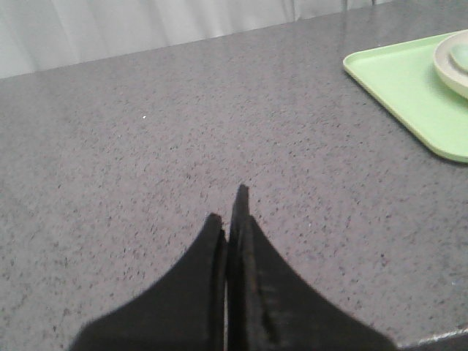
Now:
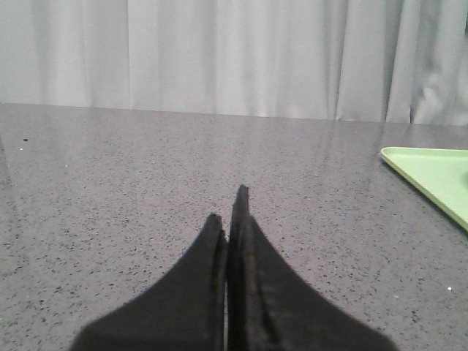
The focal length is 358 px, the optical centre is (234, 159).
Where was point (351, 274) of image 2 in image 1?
[324, 227]
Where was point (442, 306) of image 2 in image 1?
[407, 242]
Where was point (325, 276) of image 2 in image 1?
[301, 235]
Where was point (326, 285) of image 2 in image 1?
[303, 245]
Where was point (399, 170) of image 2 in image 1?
[363, 83]
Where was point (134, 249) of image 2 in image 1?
[125, 252]
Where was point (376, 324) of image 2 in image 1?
[350, 277]
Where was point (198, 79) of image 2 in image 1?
[139, 12]
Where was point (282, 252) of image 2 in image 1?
[261, 219]
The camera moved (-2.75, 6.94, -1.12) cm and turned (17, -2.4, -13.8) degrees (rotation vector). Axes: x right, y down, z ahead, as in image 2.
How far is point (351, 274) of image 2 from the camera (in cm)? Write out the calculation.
Same point in image 1: (324, 227)
Lens distortion: small
With the camera's turn undone = (324, 227) rotated by (-17, 2.4, 13.8) degrees = (317, 373)
Disparity in y = 373 - 274 = 99 px
Pixels from centre = 373 - 159 = 214 px
Depth = (focal length * move down - pixels from centre * move ahead) / disparity = (358 * 6.94 - 214 * (-1.12)) / 99 = (2484.52 - (-239.68)) / 99 = 2724.2 / 99 = 27.5 cm
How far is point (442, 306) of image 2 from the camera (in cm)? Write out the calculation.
Same point in image 1: (407, 242)
Lens distortion: small
With the camera's turn undone = (407, 242) rotated by (-17, 2.4, 13.8) degrees = (410, 419)
Disparity in y = 419 - 306 = 113 px
Pixels from centre = 419 - 159 = 260 px
Depth = (focal length * move down - pixels from centre * move ahead) / disparity = (358 * 6.94 - 260 * (-1.12)) / 113 = (2484.52 - (-291.2)) / 113 = 2775.72 / 113 = 24.6 cm
